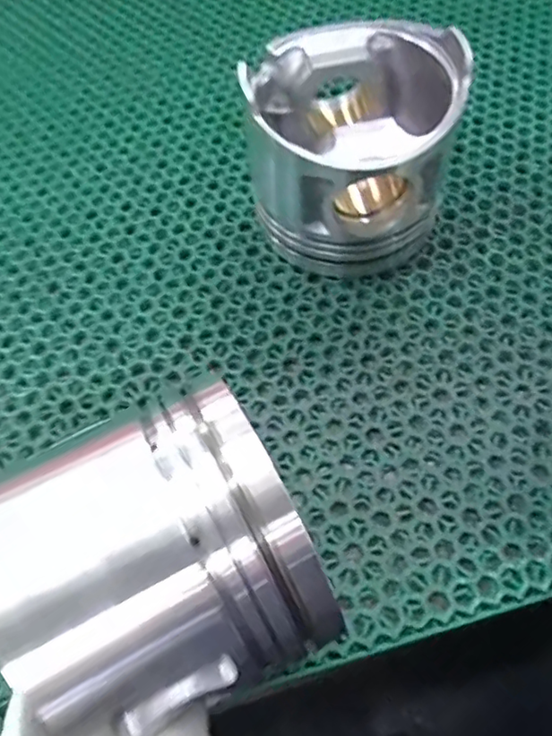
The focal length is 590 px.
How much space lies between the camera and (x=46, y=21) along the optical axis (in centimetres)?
47.8

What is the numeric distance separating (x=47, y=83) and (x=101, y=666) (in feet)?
1.399

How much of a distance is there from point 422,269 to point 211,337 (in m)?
0.132

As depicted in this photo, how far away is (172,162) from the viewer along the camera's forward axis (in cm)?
40.1

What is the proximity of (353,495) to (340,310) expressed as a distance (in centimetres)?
10.9

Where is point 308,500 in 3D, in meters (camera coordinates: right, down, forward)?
(0.016, 0.066, 0.290)

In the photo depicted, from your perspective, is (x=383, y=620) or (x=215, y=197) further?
(x=215, y=197)

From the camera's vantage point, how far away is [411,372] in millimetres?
319

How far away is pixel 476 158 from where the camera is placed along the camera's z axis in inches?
15.25

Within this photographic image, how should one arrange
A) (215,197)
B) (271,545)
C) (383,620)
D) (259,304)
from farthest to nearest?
(215,197) > (259,304) > (383,620) > (271,545)

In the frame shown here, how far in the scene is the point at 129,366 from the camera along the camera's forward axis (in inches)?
12.98

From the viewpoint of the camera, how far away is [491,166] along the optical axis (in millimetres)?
381

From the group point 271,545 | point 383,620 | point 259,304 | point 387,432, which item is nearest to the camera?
point 271,545

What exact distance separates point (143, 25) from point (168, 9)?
2.7 centimetres

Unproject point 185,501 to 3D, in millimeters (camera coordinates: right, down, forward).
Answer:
(-28, 41, 181)

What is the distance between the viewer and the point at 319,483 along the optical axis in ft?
0.966

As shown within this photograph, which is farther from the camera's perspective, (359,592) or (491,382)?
(491,382)

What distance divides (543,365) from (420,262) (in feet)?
0.301

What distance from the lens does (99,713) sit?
17.3 centimetres

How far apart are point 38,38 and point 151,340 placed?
306 millimetres

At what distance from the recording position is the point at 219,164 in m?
0.398

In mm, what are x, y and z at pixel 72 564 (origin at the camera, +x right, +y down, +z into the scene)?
(-60, 58, 172)

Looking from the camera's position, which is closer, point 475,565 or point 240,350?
point 475,565
